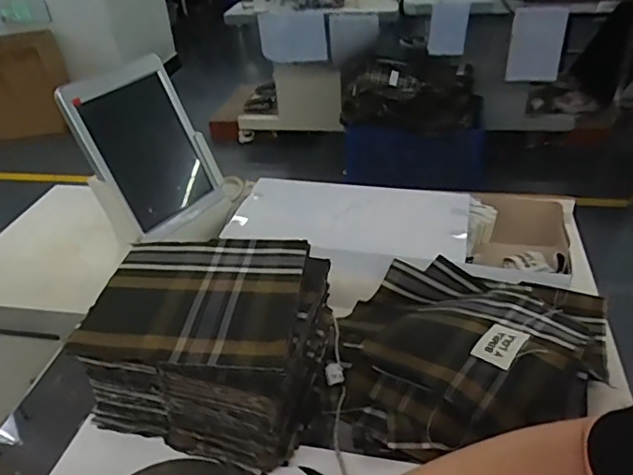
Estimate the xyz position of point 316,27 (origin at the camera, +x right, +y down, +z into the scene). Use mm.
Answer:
(0, -892, 2353)

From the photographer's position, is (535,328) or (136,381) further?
(535,328)

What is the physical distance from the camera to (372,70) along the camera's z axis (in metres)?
2.257

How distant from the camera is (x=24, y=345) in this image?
1.990 ft

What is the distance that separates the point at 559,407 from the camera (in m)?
0.470

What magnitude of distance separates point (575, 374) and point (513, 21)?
2286mm

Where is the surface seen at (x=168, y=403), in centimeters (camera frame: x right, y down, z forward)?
(-11.7, 13.1, 43.7)

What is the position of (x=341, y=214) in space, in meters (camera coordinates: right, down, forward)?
(0.036, -0.033, 0.794)

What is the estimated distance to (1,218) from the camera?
206.8 cm

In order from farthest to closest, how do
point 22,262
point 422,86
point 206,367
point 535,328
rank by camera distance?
point 422,86, point 22,262, point 535,328, point 206,367

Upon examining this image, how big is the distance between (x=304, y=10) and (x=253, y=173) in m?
0.823

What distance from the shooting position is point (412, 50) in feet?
8.314

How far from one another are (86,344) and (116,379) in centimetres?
4.7

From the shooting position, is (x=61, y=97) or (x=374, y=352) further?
(x=61, y=97)

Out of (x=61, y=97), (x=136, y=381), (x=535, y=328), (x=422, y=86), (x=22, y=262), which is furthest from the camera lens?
(x=422, y=86)

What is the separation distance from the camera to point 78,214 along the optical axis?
0.840 metres

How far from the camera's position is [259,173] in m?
2.732

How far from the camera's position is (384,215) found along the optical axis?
778mm

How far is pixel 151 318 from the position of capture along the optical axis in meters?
0.478

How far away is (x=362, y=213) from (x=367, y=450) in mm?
385

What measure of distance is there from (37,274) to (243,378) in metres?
0.484

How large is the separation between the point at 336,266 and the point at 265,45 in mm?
2075

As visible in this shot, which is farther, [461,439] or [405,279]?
[405,279]
